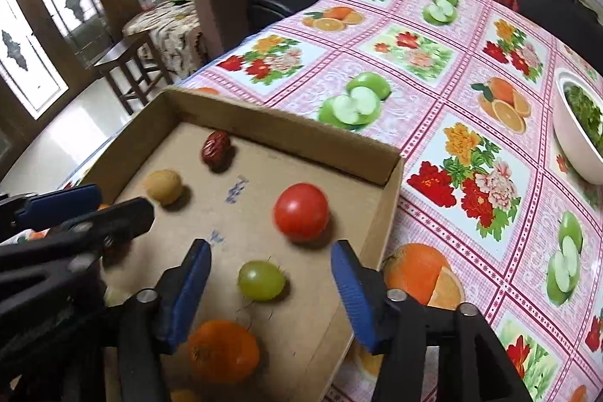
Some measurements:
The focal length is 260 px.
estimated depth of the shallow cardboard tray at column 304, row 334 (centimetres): 12.7
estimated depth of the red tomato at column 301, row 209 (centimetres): 13.8
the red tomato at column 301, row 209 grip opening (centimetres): 3.1
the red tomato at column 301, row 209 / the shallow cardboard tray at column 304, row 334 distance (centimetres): 7.1
